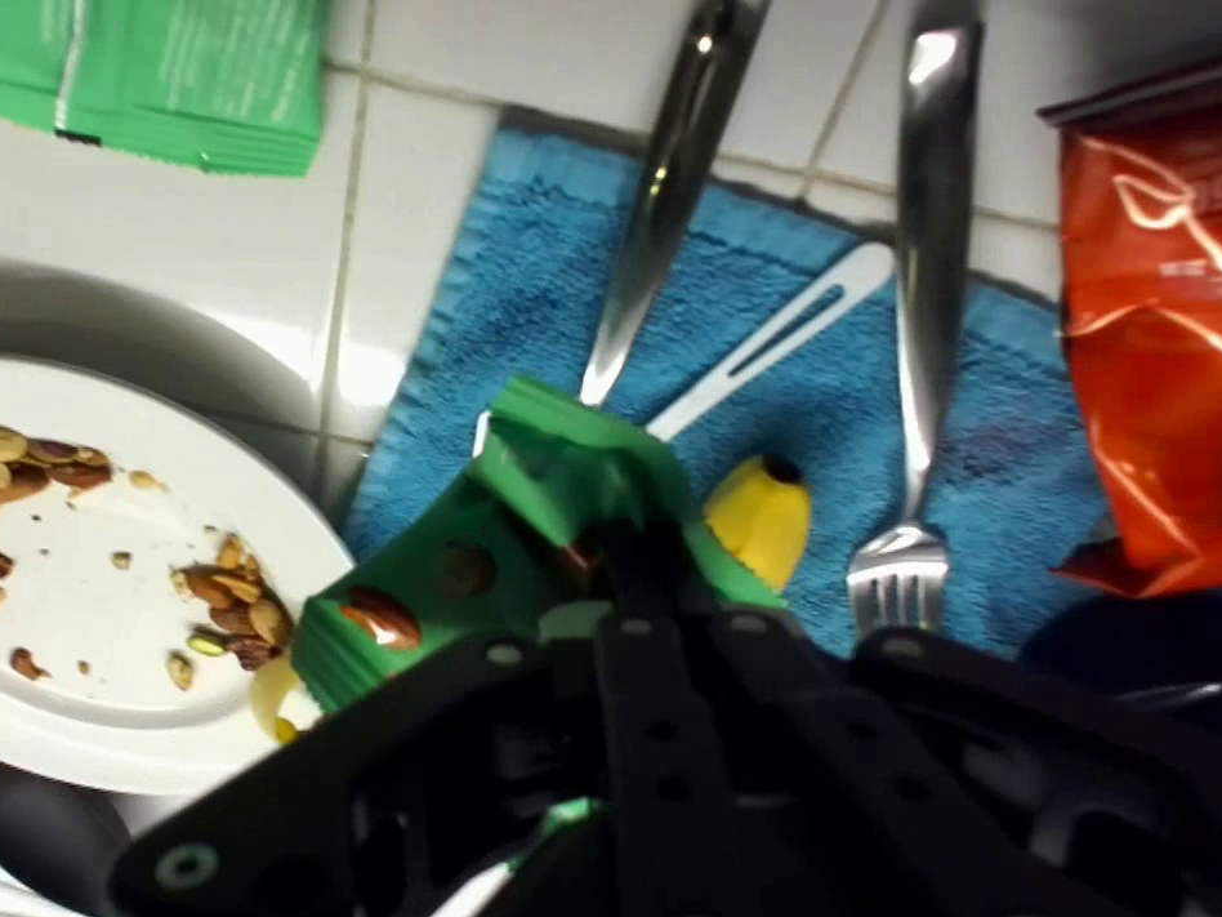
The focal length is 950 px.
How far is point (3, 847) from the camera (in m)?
0.425
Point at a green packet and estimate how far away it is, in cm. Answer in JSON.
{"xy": [570, 472], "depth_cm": 16.8}
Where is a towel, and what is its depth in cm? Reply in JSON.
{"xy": [1016, 501], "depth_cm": 27.5}
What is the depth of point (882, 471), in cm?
27.6
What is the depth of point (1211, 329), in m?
0.210
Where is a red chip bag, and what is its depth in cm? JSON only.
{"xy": [1171, 143], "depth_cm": 19.1}
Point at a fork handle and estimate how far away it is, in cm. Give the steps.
Pixel: (942, 56)
Edge pixels: (897, 269), (965, 273)
Span in pixels = √((965 - 897)² + (273 - 269)²) = 68 px
True span ≈ 1.6 cm
Distance = focal length × true span / span in pixels = 950 × 1.6 / 68 = 22.4 cm
